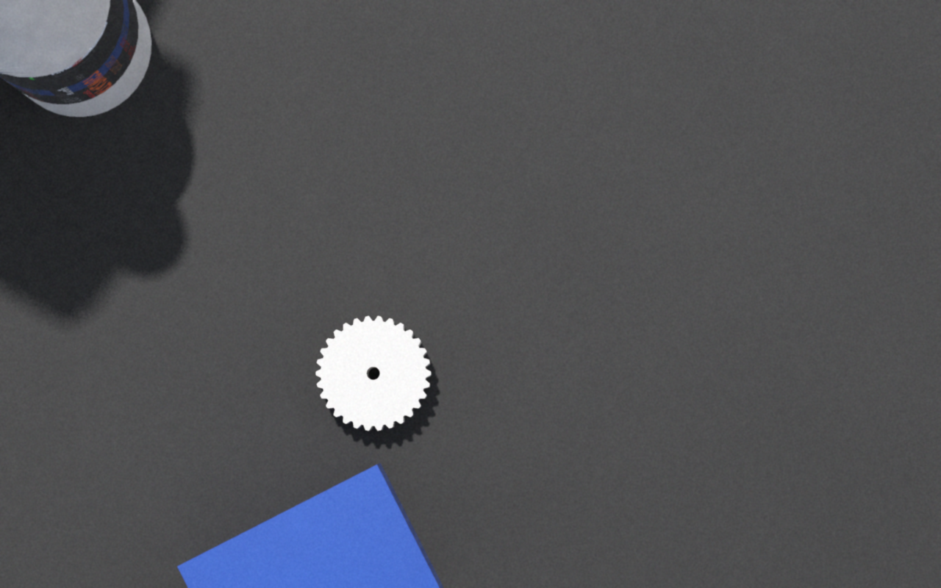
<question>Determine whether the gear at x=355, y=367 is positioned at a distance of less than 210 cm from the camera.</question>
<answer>Yep</answer>
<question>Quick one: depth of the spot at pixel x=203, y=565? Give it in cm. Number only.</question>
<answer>94.6</answer>
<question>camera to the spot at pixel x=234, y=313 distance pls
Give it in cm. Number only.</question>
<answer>99.0</answer>
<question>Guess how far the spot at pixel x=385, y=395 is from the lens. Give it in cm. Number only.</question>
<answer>96.8</answer>
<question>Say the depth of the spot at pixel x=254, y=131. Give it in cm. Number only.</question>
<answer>99.4</answer>
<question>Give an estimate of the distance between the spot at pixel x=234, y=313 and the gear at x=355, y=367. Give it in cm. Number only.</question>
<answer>5.9</answer>
